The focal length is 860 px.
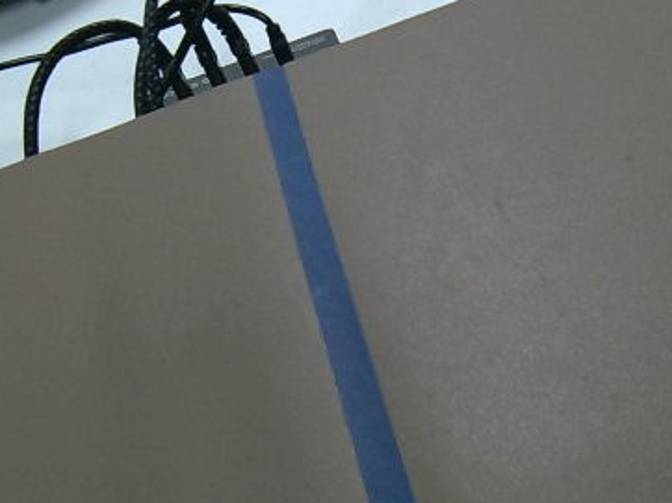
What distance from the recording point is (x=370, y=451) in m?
0.198

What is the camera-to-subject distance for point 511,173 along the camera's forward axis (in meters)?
0.233

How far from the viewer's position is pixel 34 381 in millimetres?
232

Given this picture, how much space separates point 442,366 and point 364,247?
1.66 inches

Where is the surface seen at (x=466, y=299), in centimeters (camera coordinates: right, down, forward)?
(3.3, 1.2, 21.4)

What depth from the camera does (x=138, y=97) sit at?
1.080ft

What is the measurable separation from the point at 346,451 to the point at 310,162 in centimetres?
9.1

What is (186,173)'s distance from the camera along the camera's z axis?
10.29 inches

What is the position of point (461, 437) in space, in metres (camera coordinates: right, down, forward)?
(0.029, 0.043, 0.195)

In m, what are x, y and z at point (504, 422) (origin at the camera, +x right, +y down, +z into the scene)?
(0.039, 0.039, 0.194)

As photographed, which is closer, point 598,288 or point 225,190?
point 598,288

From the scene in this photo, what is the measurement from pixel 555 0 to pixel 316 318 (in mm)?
125

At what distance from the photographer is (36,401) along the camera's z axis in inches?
8.97

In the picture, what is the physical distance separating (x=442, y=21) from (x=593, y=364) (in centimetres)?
12.6

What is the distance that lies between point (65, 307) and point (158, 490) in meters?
0.066

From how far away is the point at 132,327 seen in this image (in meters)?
0.234

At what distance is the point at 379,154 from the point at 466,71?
0.038 m

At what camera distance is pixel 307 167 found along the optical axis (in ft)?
0.823

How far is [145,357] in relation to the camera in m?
0.228

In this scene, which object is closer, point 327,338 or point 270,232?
point 327,338

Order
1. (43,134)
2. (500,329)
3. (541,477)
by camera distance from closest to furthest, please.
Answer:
(541,477), (500,329), (43,134)

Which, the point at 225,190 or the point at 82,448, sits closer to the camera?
the point at 82,448

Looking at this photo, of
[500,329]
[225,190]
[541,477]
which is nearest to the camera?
[541,477]
